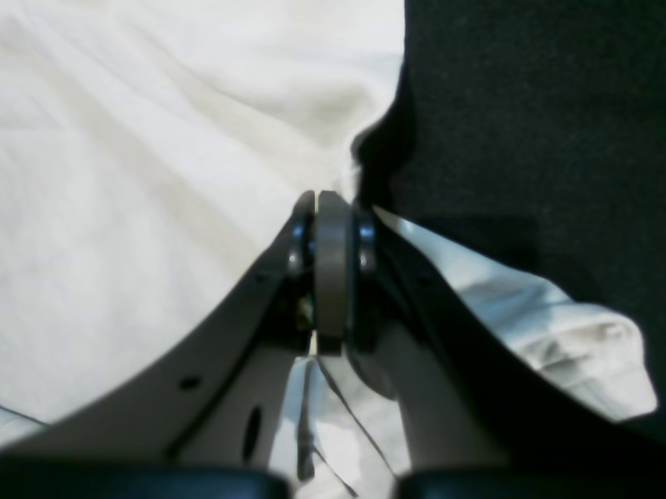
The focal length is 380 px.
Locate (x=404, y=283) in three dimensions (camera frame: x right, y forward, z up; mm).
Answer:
(15, 82, -7)

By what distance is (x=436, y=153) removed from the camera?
0.432ft

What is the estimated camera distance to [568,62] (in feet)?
0.376

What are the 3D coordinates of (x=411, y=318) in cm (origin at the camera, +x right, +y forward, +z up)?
(1.5, 7.4, -1.3)

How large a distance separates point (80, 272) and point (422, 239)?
170 mm

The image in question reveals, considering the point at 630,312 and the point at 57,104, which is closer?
the point at 630,312

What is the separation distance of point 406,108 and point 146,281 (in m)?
0.140

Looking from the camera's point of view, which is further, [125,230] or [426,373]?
[125,230]

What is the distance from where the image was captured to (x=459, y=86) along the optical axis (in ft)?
0.411

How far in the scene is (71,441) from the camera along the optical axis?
0.151 feet

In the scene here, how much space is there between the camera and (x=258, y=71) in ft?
0.444

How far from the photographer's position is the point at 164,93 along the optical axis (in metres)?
0.152

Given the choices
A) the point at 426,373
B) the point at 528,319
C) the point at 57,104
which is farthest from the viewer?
the point at 57,104

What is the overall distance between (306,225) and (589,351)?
0.306 feet

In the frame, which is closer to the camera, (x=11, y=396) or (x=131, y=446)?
(x=131, y=446)

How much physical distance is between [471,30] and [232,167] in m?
0.095

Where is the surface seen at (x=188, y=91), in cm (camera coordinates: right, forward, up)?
(-5.6, 14.8, 6.1)

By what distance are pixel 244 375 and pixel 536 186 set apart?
4.35 inches

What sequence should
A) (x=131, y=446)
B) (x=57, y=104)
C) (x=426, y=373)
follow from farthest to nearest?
(x=57, y=104), (x=426, y=373), (x=131, y=446)

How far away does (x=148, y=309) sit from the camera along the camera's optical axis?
18.5cm

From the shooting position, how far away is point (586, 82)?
11.4 centimetres

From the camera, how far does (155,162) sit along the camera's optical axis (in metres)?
0.159

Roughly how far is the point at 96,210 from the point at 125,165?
2.9cm
